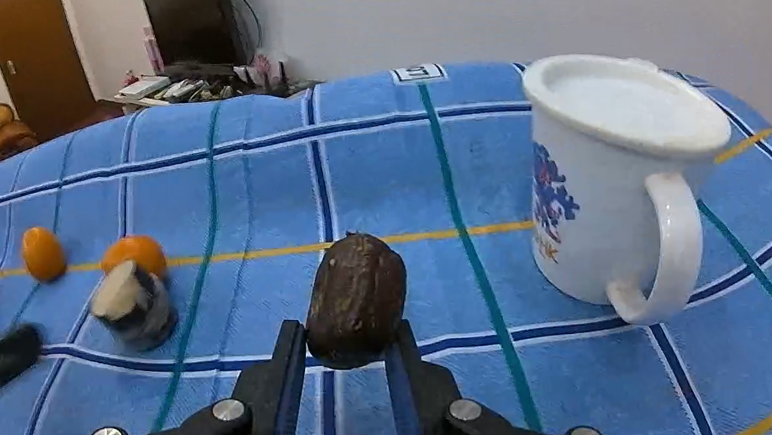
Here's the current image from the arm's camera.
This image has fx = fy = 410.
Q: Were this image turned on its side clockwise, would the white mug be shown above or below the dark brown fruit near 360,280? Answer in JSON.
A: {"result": "below"}
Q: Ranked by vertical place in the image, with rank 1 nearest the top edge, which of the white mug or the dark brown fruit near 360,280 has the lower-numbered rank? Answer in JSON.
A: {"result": "the white mug"}
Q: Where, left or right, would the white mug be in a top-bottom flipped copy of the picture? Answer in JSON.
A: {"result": "right"}
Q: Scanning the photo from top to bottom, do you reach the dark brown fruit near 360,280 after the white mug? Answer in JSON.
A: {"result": "yes"}
